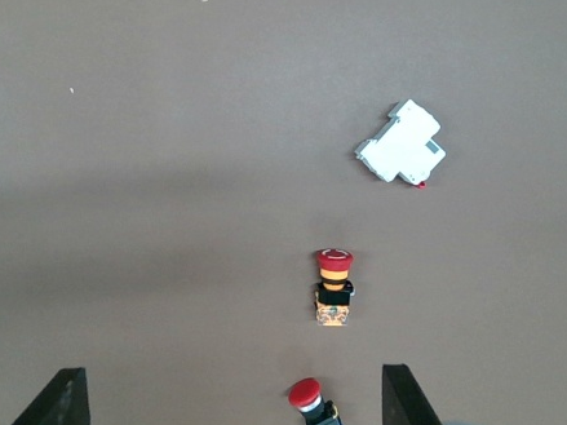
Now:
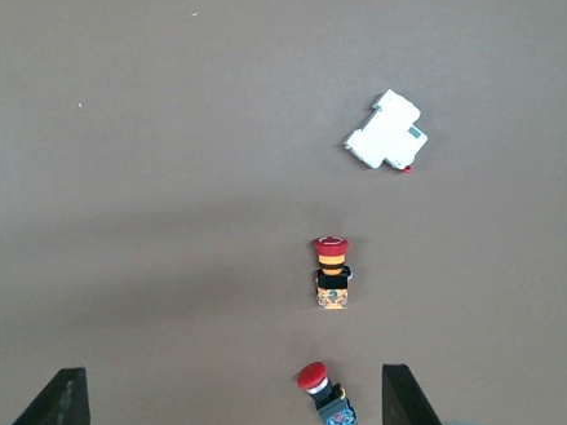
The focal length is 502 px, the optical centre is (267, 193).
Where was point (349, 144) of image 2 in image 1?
[362, 154]
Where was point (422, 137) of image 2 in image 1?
[440, 153]
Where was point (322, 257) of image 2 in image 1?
[324, 271]
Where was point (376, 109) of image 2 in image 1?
[393, 119]
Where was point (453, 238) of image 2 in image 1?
[461, 258]
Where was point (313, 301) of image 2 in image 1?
[311, 316]
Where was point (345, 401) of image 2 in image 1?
[337, 420]
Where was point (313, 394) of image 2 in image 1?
[304, 412]
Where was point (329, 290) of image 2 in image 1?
[330, 306]
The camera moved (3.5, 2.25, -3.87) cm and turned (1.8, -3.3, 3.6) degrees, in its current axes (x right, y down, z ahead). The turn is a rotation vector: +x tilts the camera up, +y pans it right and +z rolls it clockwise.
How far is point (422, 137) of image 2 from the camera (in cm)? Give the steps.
Same point in image 1: (440, 153)
Lens distortion: small
Corrected for the turn = (440, 153) rotated by (-1.8, 3.3, -3.6) degrees = (470, 156)
Disparity in x = 470 − 422 = 48 px
Pixels from centre = 470 − 267 = 203 px
Depth = (focal length × move right − pixels from centre × move ahead) / disparity = (502 × 3.5 − 203 × (-3.87)) / 48 = (1757 − (-785.61)) / 48 = 2542.61 / 48 = 53.0 cm
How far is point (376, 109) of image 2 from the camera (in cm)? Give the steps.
Same point in image 1: (393, 119)
Lens distortion: small
Corrected for the turn = (393, 119) rotated by (-1.8, 3.3, -3.6) degrees = (419, 125)
Disparity in x = 419 − 376 = 43 px
Pixels from centre = 419 − 267 = 152 px
Depth = (focal length × move right − pixels from centre × move ahead) / disparity = (502 × 3.5 − 152 × (-3.87)) / 43 = (1757 − (-588.24)) / 43 = 2345.24 / 43 = 54.5 cm
